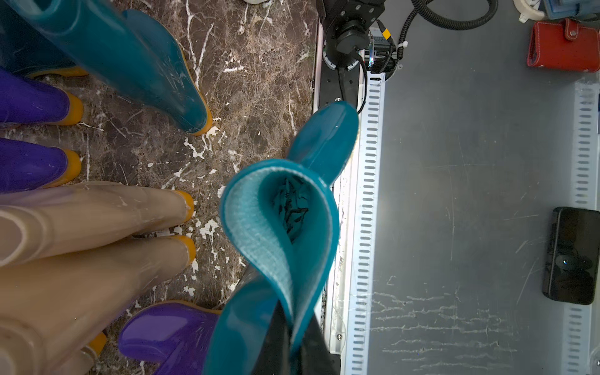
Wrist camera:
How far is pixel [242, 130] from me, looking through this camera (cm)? about 39.7 centimetres
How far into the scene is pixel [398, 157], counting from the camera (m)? about 0.386 metres
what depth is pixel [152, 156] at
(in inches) about 15.8 inches
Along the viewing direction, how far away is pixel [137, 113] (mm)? about 404 millimetres
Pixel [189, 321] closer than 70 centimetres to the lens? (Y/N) Y
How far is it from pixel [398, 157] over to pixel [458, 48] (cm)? about 21.9 centimetres
